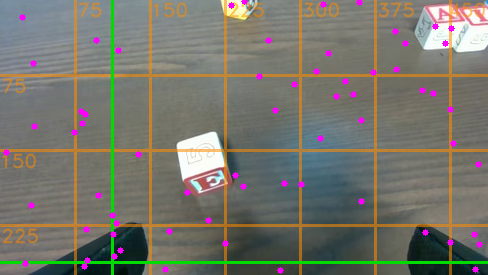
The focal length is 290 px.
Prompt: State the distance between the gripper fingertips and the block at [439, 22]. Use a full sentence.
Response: The straight-line distance between the gripper tips and the block at [439, 22] is 268 millimeters.

